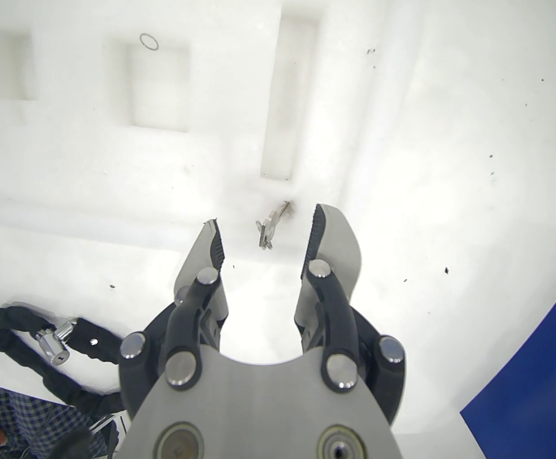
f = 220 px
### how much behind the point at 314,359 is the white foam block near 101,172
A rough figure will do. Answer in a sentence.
Depth-wise, the white foam block near 101,172 exceeds the point at 314,359 by 73mm.

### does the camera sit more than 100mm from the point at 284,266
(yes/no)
yes

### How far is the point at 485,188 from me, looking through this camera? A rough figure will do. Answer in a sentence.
In camera coordinates, the point at 485,188 has a depth of 184mm.

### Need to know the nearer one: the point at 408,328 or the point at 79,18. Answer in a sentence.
Of the point at 408,328 and the point at 79,18, nearest the camera position is the point at 79,18.

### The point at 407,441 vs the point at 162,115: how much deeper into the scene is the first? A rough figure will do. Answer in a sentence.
The point at 407,441 is more remote from the camera than the point at 162,115 by 272mm.

